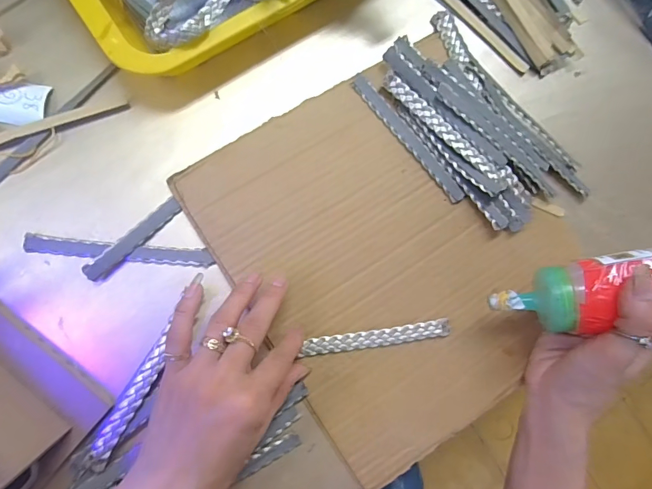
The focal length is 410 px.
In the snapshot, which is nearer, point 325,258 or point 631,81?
point 325,258

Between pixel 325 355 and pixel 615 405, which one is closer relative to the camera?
pixel 325 355

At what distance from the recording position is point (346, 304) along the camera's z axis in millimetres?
319

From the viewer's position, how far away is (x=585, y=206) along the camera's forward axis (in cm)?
35.8

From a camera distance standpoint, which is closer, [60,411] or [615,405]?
[60,411]

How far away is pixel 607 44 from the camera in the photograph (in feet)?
1.245

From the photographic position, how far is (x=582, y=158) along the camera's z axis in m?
0.362

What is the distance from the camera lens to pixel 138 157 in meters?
0.320

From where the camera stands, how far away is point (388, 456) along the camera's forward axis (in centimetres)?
30.7

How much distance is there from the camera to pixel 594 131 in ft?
1.198

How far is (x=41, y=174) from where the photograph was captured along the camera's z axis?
311mm

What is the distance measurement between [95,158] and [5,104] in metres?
0.074

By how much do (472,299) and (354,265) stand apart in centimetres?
10.1

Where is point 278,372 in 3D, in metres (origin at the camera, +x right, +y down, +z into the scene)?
(-0.030, 0.081, 0.260)

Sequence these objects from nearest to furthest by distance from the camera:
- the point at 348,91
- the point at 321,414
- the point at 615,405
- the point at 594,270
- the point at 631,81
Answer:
the point at 594,270
the point at 321,414
the point at 348,91
the point at 631,81
the point at 615,405

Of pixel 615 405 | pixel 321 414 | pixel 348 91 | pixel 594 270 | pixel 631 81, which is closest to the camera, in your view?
pixel 594 270

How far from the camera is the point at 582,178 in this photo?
0.359m

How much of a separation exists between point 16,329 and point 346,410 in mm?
242

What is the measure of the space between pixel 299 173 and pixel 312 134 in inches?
1.37

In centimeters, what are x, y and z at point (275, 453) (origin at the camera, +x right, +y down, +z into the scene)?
(-3.7, 15.4, 30.1)

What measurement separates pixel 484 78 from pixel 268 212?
0.216 meters

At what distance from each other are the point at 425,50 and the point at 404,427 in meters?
0.316

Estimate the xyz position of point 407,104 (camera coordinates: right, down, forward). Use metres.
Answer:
(0.068, -0.115, 0.338)
